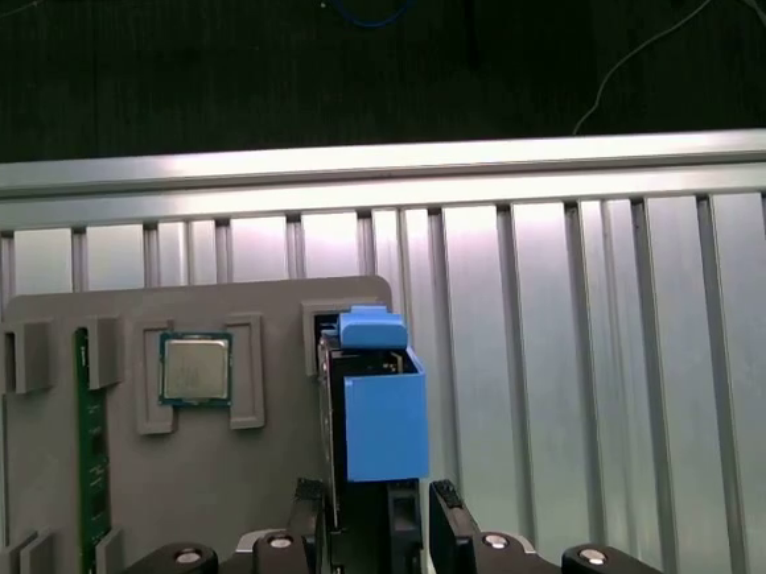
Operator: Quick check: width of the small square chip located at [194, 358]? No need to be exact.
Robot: Looks like 35 mm.
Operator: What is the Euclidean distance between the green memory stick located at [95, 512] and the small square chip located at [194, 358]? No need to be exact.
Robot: It comes to 90 mm.
